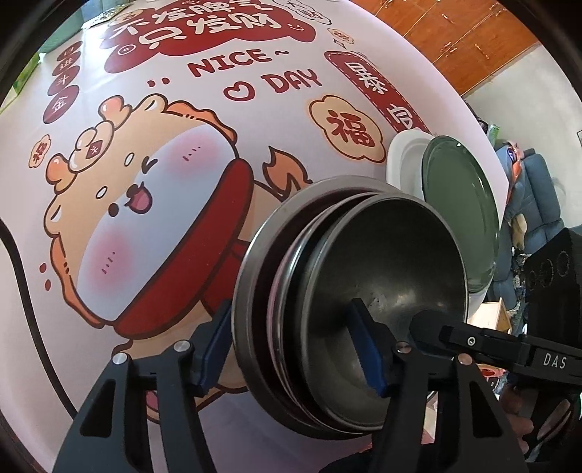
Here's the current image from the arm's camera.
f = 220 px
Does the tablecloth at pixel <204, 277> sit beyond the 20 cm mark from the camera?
No.
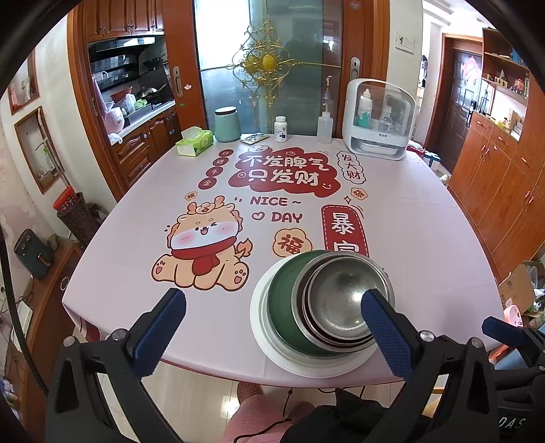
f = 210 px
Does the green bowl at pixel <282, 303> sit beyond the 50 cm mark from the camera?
No.
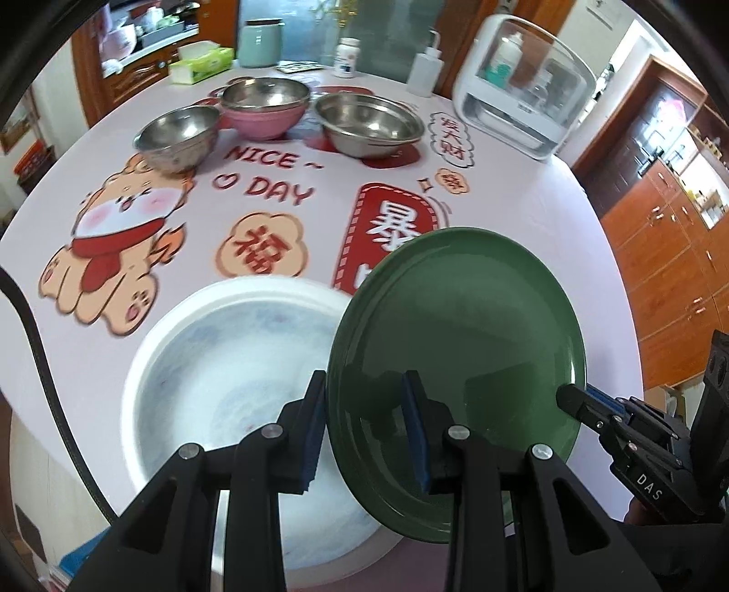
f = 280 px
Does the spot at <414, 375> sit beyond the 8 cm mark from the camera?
Yes.
